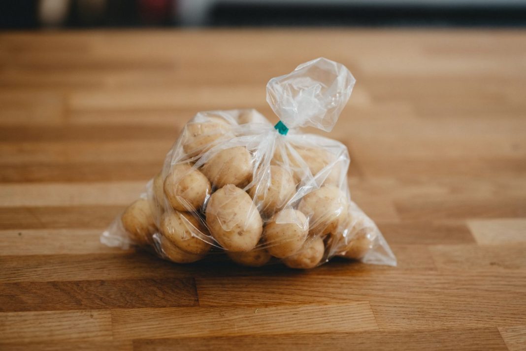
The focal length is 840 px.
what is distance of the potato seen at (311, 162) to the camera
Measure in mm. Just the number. 822
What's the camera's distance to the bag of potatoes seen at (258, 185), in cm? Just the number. 78.2
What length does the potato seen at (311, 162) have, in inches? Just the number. 2.7
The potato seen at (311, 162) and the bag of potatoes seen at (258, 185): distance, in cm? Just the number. 6.8
